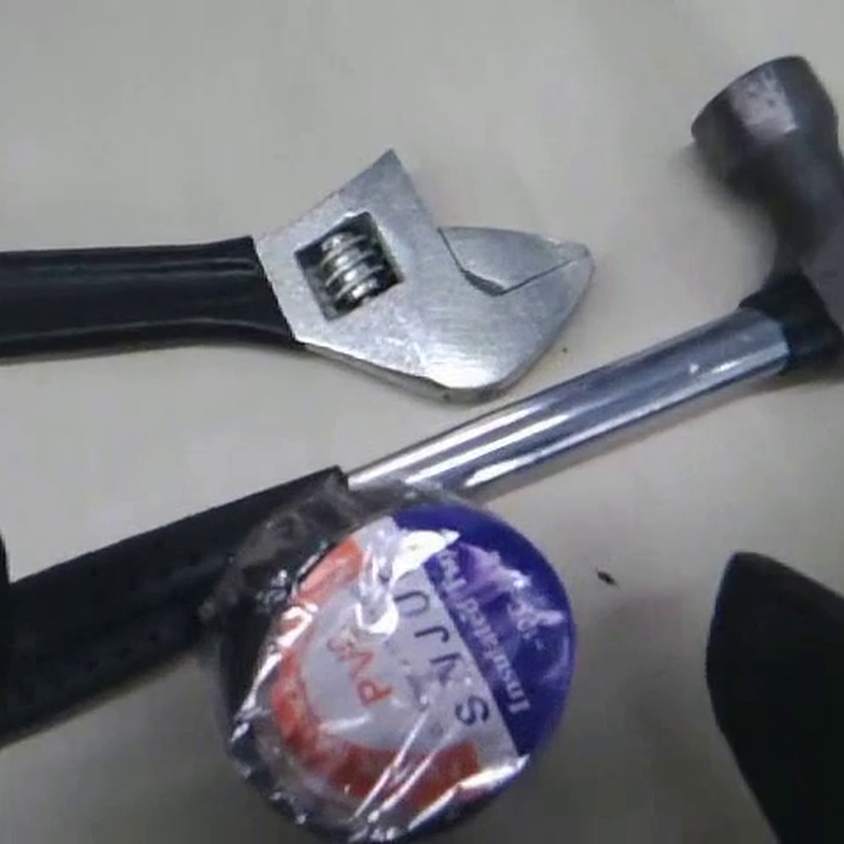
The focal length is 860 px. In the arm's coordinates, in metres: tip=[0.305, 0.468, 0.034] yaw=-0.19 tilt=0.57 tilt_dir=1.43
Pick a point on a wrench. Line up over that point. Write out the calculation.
Wrench: pixel (443, 312)
Where the gripper would land: (354, 631)
Gap right in the picture ≈ 0.017 m
Gap up in the picture ≈ 0.058 m
Picture right, in the arm's axes = (cos(yaw), sin(yaw)) = (cos(-0.19), sin(-0.19)) = (0.982, -0.189)
Picture up, in the arm's axes = (-sin(yaw), cos(yaw)) = (0.189, 0.982)
Move = gap right × picture right + gap up × picture up = 0.017 × (0.982, -0.189) + 0.058 × (0.189, 0.982) = (0.028, 0.054) m
New position = tip + move = (0.305, 0.468) + (0.028, 0.054) = (0.333, 0.522) m
Length of the move = √(0.028² + 0.054²) = 0.061 m
Lined up to begin with (within 0.02 m)? 0.061 ≥ 0.02, so no
